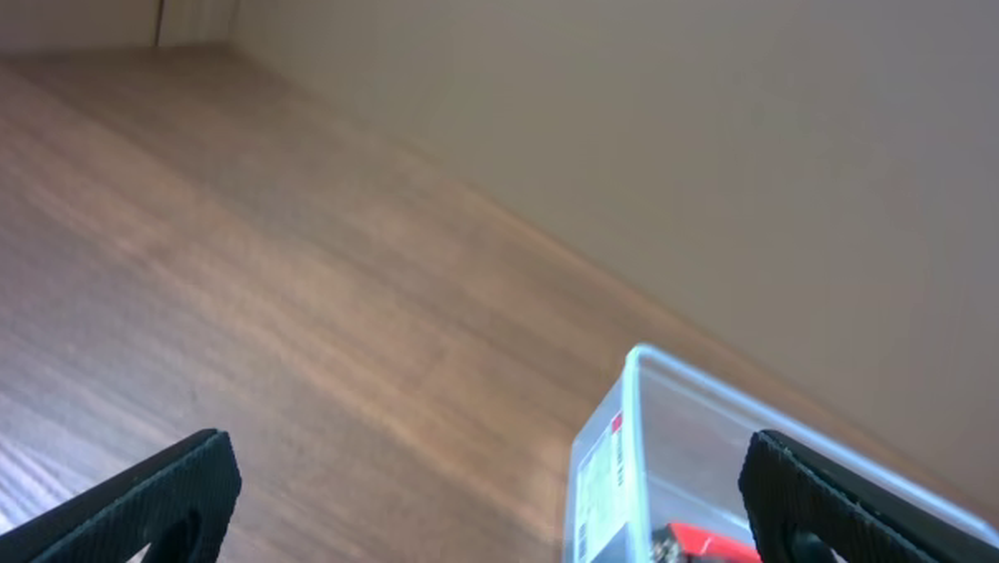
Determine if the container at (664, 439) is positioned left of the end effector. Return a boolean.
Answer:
False
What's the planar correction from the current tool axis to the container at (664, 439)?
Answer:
Right 0.127 meters, down 0.221 meters.
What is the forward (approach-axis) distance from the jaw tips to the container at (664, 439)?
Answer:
0.233 meters.
